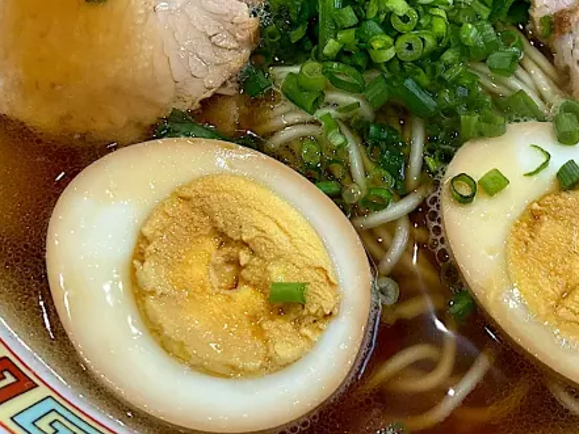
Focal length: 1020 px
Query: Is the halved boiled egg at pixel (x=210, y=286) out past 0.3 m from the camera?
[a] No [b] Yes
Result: [a] No
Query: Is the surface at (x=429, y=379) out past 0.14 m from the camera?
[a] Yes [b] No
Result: [a] Yes
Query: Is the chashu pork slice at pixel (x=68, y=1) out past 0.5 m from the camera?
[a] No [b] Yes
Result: [a] No
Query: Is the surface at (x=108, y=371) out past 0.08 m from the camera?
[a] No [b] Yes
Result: [b] Yes
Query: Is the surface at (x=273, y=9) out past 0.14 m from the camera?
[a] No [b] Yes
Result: [b] Yes
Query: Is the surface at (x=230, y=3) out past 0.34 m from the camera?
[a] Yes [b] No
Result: [b] No
